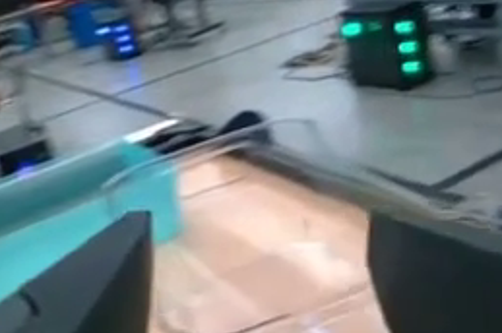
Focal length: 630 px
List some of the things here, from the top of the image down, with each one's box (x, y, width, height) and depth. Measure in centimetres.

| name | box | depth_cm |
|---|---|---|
| blue bin | [68, 0, 33, 48] | 539.6 |
| black computer tower | [341, 2, 93, 89] | 361.5 |

